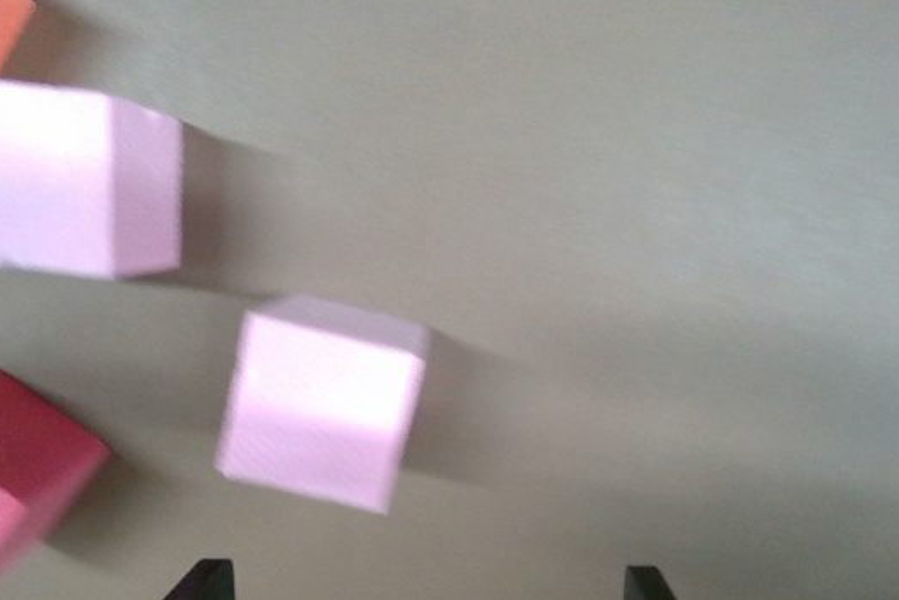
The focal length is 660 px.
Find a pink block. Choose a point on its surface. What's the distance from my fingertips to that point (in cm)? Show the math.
Where the fingertips would meet: at (430, 599), depth: about 16.4 cm
Pink block: at (43, 178), depth: about 21.6 cm
Ahead = object depth - fingertip depth = 21.6 - 16.4 = 5.2 cm
Right of the fingertips: about -13.0 cm
Down from the fingertips: about -11.8 cm
Total distance = sqrt(ahead^2 + right^2 + down^2) = sqrt(5.2^2 + (-13.0)^2 + (-11.8)^2) = 18.3 cm
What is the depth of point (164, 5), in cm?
26.1
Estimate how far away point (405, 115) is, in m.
0.27
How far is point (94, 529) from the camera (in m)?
0.30
